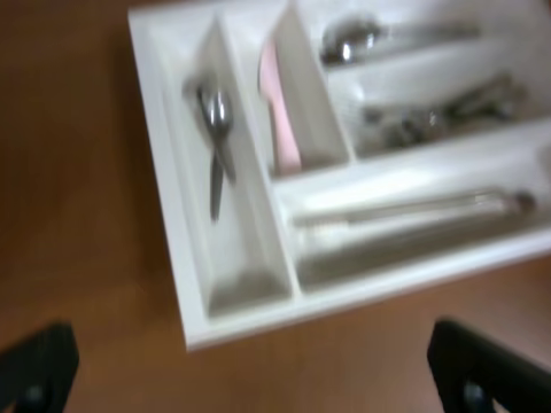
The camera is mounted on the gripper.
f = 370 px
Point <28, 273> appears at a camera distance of 13 inches.
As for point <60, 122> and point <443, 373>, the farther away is point <60, 122>.
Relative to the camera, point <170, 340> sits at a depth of 13 inches.
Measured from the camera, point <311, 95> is 15 inches away.
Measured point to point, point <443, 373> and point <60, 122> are 17 inches apart.
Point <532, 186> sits 15 inches from the camera.
